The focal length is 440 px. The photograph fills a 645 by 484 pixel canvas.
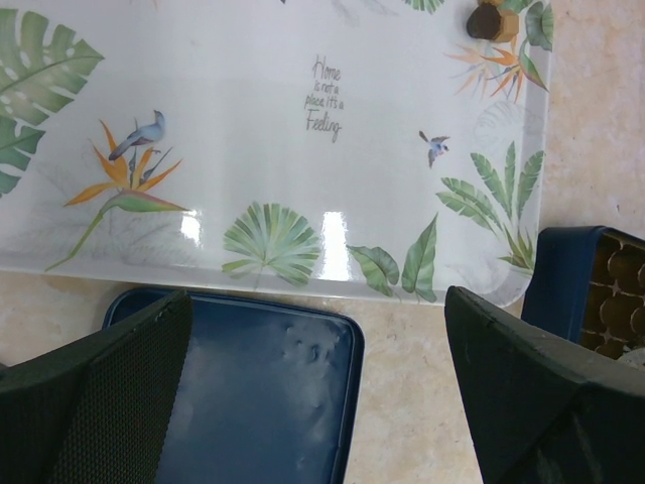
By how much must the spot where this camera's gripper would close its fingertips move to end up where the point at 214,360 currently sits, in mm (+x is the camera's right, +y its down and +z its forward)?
(-75, 64, 157)

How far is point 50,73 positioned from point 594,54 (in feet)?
1.63

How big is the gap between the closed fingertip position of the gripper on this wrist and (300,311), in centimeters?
18.1

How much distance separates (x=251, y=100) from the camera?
31.1 centimetres

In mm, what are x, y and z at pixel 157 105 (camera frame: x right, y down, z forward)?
(-110, -91, 289)

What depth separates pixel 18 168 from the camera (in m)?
0.26

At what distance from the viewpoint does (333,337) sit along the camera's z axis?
0.34m

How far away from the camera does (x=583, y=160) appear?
17.47 inches

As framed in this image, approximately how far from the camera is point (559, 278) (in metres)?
0.39

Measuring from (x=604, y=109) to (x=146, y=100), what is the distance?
449 millimetres

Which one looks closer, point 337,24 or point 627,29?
point 337,24

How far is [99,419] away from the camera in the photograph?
8.5 centimetres

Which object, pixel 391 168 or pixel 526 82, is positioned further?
pixel 526 82

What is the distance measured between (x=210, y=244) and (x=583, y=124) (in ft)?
1.29

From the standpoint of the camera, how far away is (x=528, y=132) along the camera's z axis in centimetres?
40.8

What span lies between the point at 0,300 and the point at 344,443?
257mm

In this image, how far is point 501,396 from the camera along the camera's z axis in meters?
0.10

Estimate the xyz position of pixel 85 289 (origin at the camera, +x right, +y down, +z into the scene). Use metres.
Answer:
(-0.153, 0.031, 0.277)

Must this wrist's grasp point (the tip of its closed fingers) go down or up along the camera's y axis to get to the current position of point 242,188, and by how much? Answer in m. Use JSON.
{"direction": "up", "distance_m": 0.058}

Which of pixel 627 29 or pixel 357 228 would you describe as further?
pixel 627 29

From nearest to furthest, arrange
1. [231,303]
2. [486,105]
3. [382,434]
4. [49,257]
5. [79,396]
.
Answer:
[79,396] < [49,257] < [231,303] < [382,434] < [486,105]

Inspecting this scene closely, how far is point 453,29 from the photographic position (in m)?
0.38

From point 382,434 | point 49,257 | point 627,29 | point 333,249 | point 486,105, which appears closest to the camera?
point 49,257

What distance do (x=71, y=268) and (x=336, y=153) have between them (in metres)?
0.20

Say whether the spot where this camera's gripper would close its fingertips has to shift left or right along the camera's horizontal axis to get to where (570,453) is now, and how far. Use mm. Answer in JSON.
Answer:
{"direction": "right", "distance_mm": 45}

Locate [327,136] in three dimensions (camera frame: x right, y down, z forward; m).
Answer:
(0.003, -0.080, 0.332)

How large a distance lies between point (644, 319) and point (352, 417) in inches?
11.80
